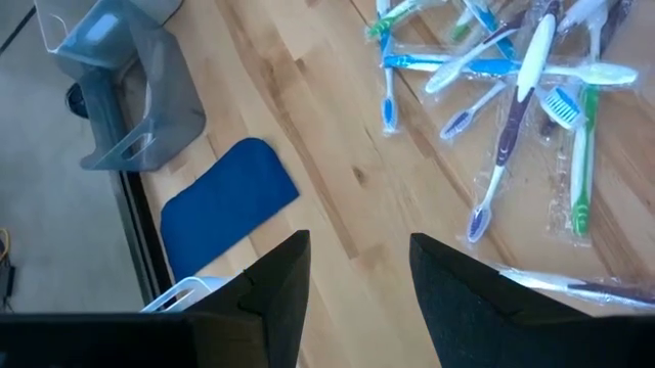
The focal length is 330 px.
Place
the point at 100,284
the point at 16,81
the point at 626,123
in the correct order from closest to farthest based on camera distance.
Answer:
1. the point at 626,123
2. the point at 100,284
3. the point at 16,81

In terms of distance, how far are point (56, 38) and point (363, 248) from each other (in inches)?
20.48

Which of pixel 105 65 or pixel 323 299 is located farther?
pixel 105 65

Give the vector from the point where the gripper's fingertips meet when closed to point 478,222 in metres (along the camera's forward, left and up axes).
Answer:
(0.159, -0.110, -0.010)

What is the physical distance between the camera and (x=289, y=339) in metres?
0.078

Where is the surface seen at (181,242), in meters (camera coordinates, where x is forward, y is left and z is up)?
(0.406, 0.183, -0.068)

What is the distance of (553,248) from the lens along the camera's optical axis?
0.815ft

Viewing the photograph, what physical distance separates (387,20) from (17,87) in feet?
10.553

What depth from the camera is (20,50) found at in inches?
97.13

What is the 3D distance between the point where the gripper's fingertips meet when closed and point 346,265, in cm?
21.6

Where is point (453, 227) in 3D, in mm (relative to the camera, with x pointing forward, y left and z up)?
(281, -105, -34)

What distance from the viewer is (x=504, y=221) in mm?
264

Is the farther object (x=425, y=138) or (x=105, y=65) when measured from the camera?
(x=105, y=65)

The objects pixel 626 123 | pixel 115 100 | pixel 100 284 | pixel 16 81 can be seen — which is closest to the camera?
pixel 626 123

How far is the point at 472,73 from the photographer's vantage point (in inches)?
10.55

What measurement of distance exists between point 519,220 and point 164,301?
0.321 metres

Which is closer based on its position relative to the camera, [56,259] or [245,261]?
[245,261]

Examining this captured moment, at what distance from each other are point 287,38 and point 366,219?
0.228 m

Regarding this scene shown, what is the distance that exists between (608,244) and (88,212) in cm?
233.3

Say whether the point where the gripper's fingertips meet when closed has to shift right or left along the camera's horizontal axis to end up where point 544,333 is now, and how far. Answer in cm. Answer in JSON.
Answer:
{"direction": "right", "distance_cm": 2.2}

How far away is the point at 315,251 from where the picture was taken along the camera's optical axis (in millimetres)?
333

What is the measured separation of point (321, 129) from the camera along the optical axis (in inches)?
13.65

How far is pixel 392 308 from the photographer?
29.5 centimetres

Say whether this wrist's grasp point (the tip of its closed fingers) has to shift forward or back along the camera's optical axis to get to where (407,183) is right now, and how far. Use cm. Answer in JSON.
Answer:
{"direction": "forward", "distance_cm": 19.2}

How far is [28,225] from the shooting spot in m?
2.161

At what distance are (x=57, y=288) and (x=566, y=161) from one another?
256.5 cm

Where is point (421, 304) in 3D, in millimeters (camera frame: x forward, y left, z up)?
(96, -26, -34)
